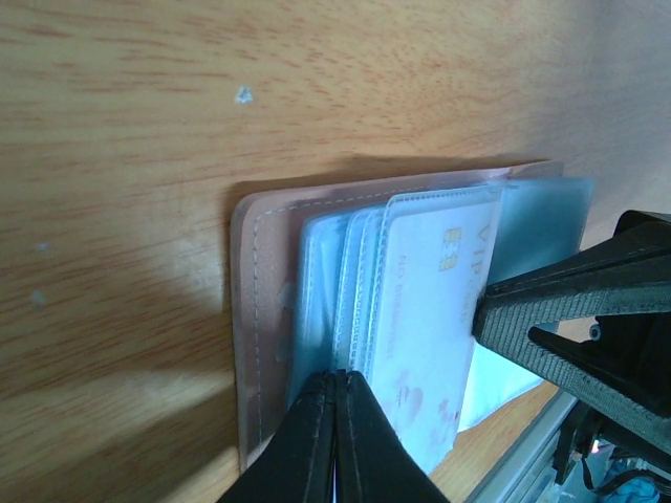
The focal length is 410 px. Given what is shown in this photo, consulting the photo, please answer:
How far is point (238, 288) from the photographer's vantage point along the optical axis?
0.252 feet

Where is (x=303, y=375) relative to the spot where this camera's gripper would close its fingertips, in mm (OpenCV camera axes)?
(-7, -7, -8)

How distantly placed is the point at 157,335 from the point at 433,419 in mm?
94

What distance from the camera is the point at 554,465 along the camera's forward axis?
35.2 cm

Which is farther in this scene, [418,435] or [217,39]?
[418,435]

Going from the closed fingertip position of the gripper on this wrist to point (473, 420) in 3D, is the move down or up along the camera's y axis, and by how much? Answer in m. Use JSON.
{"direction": "down", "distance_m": 0.035}

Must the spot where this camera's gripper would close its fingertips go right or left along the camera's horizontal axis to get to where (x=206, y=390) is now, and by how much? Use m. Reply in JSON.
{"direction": "left", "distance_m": 0.026}

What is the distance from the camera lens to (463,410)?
0.153 meters

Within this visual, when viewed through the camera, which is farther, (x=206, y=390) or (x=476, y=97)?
(x=476, y=97)

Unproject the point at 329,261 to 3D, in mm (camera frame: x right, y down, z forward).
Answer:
(-1, 3, 83)

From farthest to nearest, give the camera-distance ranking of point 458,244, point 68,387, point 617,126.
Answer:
point 617,126 → point 458,244 → point 68,387

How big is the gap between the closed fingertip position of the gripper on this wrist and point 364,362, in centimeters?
1.0

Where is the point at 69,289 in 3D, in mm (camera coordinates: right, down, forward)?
(-38, 6, 59)

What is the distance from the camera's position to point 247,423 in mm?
87

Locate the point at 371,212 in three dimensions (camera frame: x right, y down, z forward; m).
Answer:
(0.008, -0.008, 0.086)

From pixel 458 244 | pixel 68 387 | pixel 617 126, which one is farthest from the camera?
pixel 617 126

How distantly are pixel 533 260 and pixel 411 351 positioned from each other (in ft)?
0.243

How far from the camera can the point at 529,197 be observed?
0.140 m

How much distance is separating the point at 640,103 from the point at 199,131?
0.282m

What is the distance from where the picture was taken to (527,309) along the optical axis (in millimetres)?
122

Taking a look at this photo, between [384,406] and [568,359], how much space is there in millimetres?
64

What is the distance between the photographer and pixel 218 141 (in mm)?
69

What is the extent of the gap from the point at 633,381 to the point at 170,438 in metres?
0.142

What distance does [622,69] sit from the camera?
8.12 inches

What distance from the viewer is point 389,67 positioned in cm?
9.2

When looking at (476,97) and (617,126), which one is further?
(617,126)

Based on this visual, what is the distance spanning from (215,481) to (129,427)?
0.092 ft
